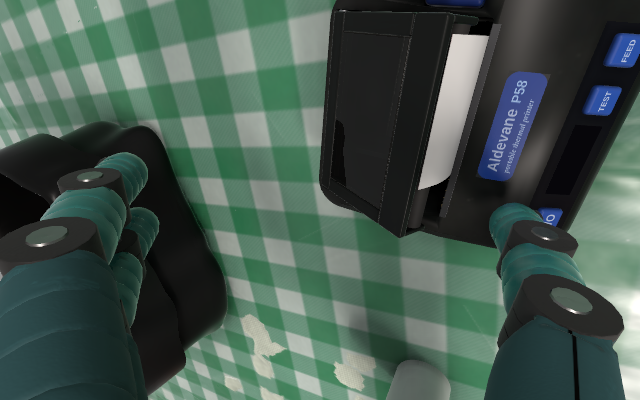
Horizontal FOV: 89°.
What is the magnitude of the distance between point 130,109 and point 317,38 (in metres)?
0.216

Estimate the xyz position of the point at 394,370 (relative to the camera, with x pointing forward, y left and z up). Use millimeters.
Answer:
(293, -67, -154)

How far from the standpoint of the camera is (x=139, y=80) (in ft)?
0.975

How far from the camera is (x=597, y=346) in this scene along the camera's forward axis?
64 millimetres

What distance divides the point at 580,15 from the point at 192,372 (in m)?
0.579

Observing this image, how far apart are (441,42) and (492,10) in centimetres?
3.3

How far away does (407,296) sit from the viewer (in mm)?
254

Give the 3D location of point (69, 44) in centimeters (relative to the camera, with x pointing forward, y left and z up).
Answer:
(32.3, 24.9, 15.5)

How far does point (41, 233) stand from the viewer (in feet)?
0.224

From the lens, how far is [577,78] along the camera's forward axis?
0.119 metres

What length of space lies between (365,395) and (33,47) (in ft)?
1.671

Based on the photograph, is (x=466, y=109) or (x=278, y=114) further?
(x=278, y=114)

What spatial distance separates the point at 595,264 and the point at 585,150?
9.3cm

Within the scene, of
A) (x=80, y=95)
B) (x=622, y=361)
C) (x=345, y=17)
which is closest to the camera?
(x=345, y=17)

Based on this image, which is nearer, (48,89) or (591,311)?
(591,311)

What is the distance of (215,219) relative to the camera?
0.326m

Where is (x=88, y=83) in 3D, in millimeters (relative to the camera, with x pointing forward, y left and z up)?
(334, 238, 120)

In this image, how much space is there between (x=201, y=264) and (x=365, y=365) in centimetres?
18.9

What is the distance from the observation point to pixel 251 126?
259mm

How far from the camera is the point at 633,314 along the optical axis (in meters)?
0.186

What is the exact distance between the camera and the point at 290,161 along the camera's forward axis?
0.255 metres

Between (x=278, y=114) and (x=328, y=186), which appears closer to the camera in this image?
(x=328, y=186)

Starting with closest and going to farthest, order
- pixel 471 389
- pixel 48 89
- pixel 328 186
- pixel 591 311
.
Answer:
pixel 591 311 → pixel 328 186 → pixel 471 389 → pixel 48 89
